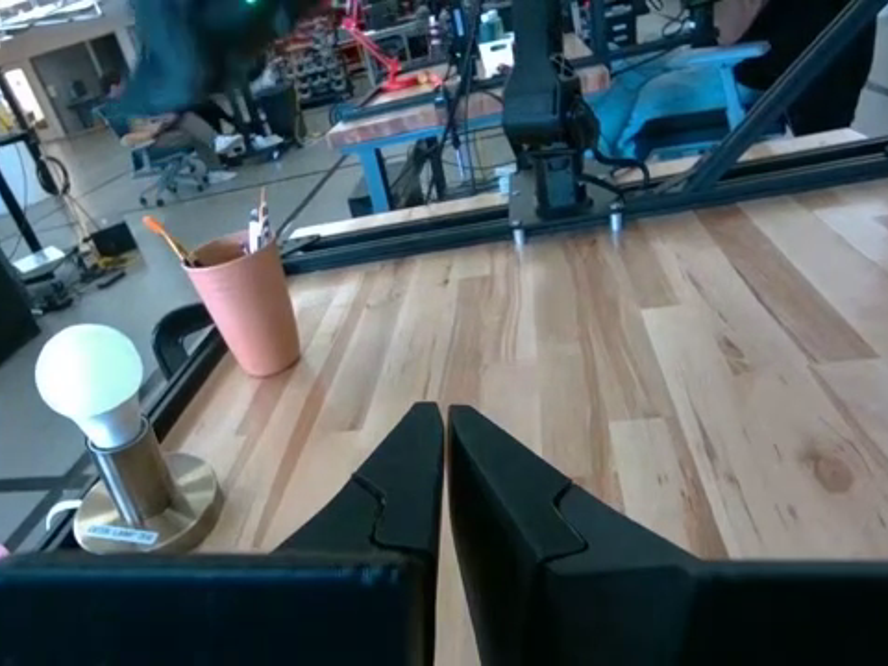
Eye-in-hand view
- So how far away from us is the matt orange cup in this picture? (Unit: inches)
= 20.2
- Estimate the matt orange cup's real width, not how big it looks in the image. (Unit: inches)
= 2.8
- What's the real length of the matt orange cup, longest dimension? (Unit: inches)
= 5.3
